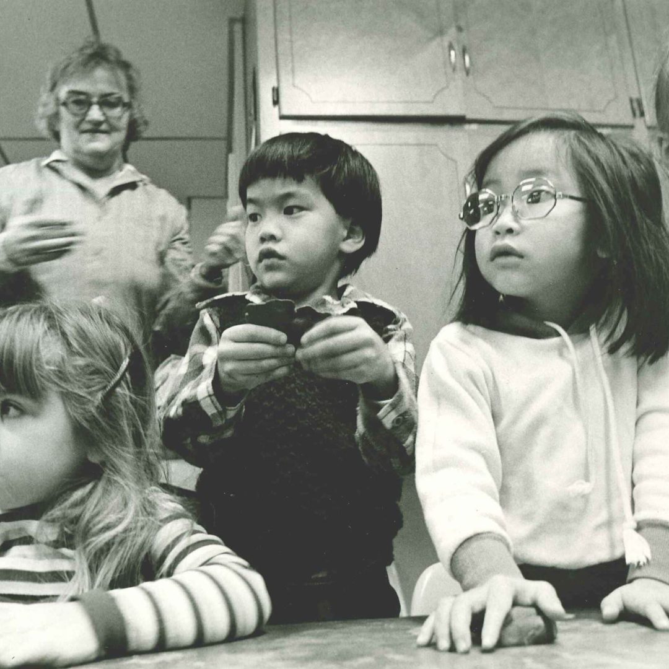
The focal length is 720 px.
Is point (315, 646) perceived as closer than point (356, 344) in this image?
Yes

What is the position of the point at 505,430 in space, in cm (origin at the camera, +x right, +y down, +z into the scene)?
(18, 10, 74)

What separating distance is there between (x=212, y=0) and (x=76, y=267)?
4.28 ft

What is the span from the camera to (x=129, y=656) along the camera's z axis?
535mm

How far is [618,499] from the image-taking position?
28.4 inches

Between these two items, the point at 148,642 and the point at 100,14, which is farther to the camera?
the point at 100,14

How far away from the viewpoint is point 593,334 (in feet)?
2.60

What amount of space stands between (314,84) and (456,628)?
4.89 ft

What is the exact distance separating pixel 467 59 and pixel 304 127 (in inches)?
18.5

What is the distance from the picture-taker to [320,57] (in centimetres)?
178

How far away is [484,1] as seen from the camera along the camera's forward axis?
74.6 inches

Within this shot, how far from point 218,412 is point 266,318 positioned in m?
0.14

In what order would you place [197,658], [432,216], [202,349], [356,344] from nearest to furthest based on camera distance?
1. [197,658]
2. [356,344]
3. [202,349]
4. [432,216]

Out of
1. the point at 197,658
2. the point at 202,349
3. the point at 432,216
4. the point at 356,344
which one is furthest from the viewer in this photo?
the point at 432,216

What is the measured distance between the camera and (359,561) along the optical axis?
2.75 feet

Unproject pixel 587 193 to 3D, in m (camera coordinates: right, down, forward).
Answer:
(0.28, -0.15, 0.79)

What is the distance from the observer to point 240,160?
173 centimetres

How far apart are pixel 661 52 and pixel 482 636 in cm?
100

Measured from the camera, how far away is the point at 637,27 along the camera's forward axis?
6.39 ft

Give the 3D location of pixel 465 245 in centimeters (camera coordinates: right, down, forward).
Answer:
(16, -11, 89)

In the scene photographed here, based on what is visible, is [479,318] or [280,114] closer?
[479,318]

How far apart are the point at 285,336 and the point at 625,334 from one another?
37cm

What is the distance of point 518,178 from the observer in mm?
792
